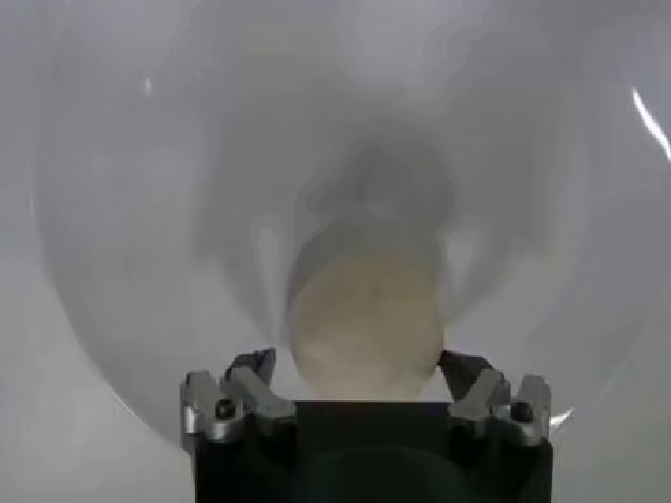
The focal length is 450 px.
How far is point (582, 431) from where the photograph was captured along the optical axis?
0.282 metres

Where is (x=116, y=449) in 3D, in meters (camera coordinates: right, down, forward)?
(-0.121, 0.109, 0.245)

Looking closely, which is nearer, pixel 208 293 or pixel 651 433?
pixel 208 293

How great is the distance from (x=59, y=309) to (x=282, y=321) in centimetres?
11.3

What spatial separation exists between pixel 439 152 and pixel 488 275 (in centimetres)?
7.4

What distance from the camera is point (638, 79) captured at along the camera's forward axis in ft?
0.744

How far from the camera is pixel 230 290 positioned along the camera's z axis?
234 millimetres

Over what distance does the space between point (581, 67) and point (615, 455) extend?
0.242 m

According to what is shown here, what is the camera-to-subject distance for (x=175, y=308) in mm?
232

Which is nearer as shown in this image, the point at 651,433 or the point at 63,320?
the point at 63,320

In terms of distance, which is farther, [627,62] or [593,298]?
[593,298]

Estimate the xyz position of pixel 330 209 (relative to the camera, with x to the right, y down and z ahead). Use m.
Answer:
(-0.003, -0.022, 0.232)

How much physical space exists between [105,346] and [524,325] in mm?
229

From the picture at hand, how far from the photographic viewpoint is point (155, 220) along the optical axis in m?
0.221

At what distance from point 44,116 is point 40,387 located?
0.457 ft

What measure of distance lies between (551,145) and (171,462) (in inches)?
10.73

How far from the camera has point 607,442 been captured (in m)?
0.285

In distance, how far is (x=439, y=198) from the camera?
23.9 cm

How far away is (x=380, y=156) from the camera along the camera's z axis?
23.1cm

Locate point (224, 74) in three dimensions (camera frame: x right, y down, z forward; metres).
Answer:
(-0.053, -0.084, 0.212)

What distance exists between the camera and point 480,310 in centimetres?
25.2
